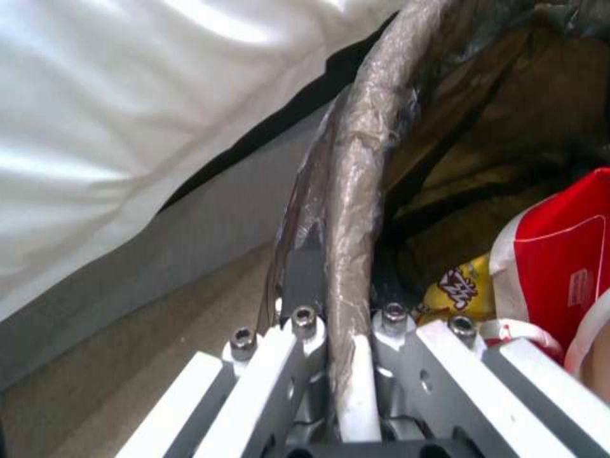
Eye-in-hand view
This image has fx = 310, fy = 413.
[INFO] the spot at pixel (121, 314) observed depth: 55.3cm
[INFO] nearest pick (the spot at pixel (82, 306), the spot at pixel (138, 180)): the spot at pixel (138, 180)
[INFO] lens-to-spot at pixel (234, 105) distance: 35.0cm
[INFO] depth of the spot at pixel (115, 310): 54.1cm
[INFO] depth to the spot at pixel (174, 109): 30.8cm
